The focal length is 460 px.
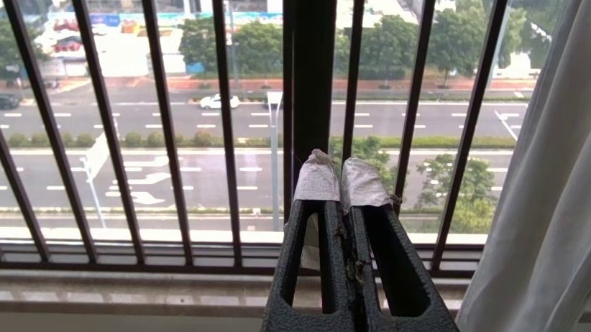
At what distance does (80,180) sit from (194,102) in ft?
1.175

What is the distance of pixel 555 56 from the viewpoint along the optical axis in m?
0.527

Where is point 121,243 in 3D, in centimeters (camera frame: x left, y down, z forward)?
(45.2, 20.2, 121.1)

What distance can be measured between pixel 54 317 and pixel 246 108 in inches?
29.37

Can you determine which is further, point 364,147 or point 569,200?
point 364,147

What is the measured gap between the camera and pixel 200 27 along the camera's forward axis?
2.902 feet

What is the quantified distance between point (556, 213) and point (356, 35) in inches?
19.33

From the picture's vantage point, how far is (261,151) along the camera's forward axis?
3.461ft

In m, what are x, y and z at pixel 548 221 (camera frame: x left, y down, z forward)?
(-0.308, 0.068, 0.566)

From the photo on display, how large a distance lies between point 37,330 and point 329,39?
105.4cm

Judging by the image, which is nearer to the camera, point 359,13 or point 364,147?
point 359,13

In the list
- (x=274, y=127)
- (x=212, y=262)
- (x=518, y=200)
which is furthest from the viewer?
(x=212, y=262)

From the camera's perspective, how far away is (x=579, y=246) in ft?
1.629

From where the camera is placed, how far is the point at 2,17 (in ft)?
2.862

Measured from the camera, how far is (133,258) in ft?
3.899

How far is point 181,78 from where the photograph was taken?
37.10 inches

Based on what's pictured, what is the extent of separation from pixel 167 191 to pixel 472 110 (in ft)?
2.297

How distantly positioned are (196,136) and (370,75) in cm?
38.9

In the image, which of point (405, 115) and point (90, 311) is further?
point (90, 311)

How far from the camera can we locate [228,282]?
119.5 centimetres

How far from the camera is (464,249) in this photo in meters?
1.197

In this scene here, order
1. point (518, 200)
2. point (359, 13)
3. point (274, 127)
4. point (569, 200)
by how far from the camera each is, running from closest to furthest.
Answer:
1. point (569, 200)
2. point (518, 200)
3. point (359, 13)
4. point (274, 127)

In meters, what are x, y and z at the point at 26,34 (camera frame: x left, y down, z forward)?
(0.502, -0.246, 0.887)
